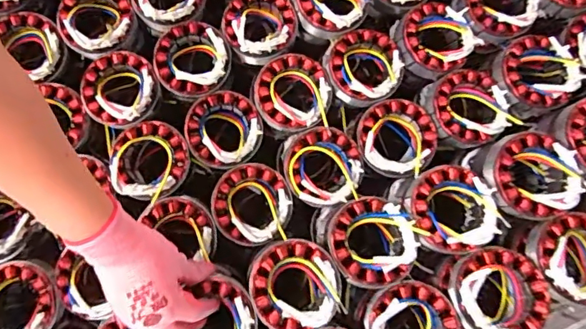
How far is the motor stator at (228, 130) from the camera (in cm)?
57.0
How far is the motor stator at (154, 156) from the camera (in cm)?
55.1
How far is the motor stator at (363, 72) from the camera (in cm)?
57.6
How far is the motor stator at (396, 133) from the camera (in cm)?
56.0
